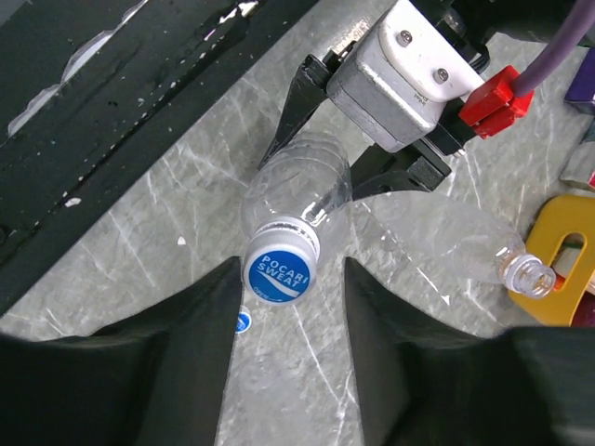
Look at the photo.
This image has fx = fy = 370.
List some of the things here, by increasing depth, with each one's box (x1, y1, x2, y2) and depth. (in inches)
blue bottle cap: [243, 217, 319, 305]; 5.6 in
yellow plastic object: [509, 195, 595, 326]; 19.5 in

